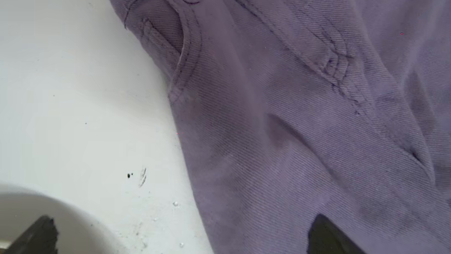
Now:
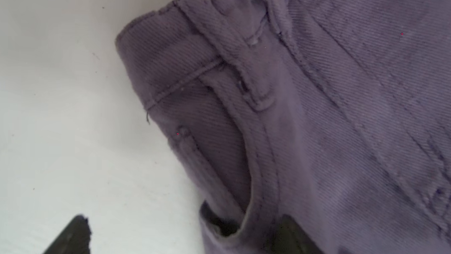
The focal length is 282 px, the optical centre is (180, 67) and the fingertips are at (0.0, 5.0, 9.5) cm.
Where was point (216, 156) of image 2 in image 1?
[164, 29]
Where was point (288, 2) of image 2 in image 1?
out of view
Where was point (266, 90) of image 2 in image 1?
out of view
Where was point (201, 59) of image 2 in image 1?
out of view
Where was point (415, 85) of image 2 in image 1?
out of view
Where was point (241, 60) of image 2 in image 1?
out of view
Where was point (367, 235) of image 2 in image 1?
[288, 100]
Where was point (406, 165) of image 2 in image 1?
[306, 48]
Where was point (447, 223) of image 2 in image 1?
[336, 79]
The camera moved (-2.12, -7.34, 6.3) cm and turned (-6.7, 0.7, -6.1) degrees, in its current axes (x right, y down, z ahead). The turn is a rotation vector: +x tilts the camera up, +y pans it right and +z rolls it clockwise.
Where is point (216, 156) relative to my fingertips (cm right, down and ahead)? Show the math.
In image 1: (164, 29)
Lens distortion: small
Without the rotation = (164, 29) rotated by (6.7, -0.7, 6.1) degrees = (166, -7)
Shift in y = -7 - 156 = -163 px
Pixels from centre = -7 - 67 = -74 px
Depth = (focal length * move down - pixels from centre * move ahead) / shift = (282 * (-7.34) - (-74) * 6.3) / (-163) = (-2069.88 - (-466.2)) / (-163) = -1603.68 / (-163) = 9.8 cm
Right of the camera: about 1.3 cm
Down from the camera: about 2.9 cm
From the fingertips = (right, down, depth) - fingertips = (1.3, 2.9, 9.8) - (0.0, 5.0, 9.5) = (1.3, -2.1, 0.3) cm
Between the fingers? maybe
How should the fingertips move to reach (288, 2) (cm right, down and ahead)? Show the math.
In image 1: out of view, so can't triangulate
Depth: about 14.6 cm
Right of the camera: about 5.6 cm
Down from the camera: about -3.2 cm
From the fingertips = (right, down, depth) - fingertips = (5.6, -3.2, 14.6) - (0.0, 5.0, 9.5) = (5.6, -8.2, 5.1) cm
Between the fingers? no
